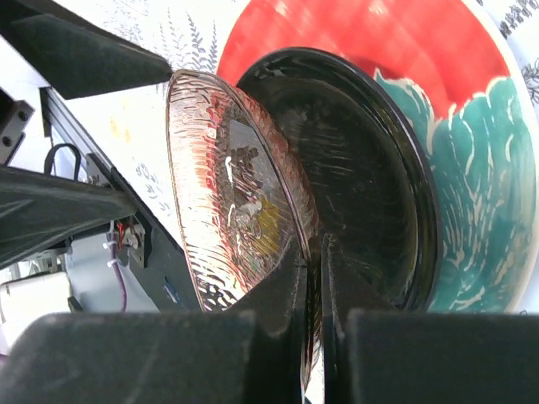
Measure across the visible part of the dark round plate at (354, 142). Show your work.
Real size ≈ 11.6 cm
Opposite edges: (289, 48), (431, 289)
Size in pixels = √((431 − 289)² + (289 − 48)²) = 280 px
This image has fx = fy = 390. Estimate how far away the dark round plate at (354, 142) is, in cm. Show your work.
Distance from the camera = focal length × real size / size in pixels = 390 × 11.6 / 280 = 16.2 cm
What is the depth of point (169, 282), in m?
0.460
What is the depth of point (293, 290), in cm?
9.1
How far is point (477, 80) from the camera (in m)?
0.146
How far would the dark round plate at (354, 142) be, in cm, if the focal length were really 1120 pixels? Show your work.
Distance from the camera = focal length × real size / size in pixels = 1120 × 11.6 / 280 = 46.4 cm
